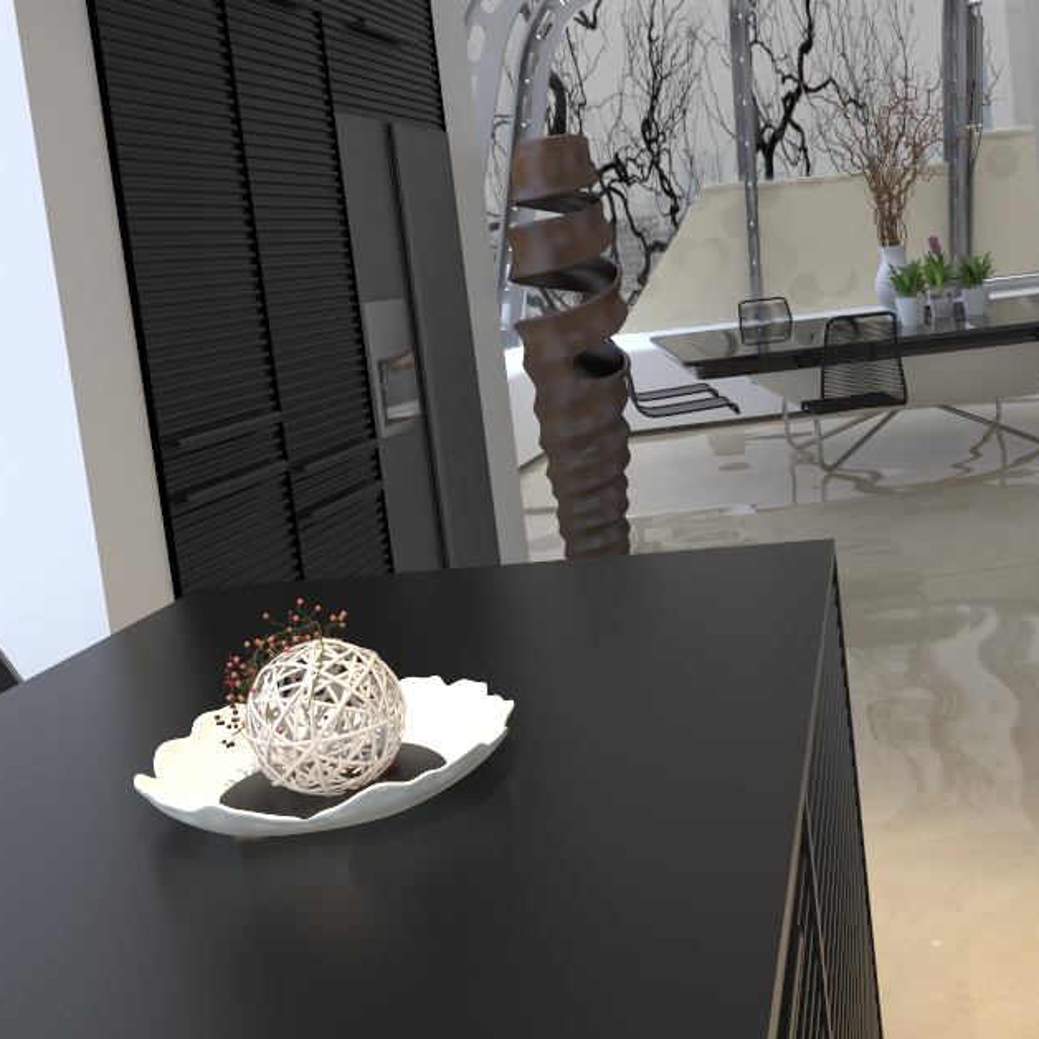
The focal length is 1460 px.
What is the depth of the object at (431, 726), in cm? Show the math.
Edge pixels: (135, 790), (506, 728)
Real size ≈ 34.4 cm
Size in the image = √((506 − 135)² + (790 − 728)²) = 376 px
Distance = focal length × real size ÷ size in the image = 1460 × 34.4 ÷ 376 = 133.6 cm
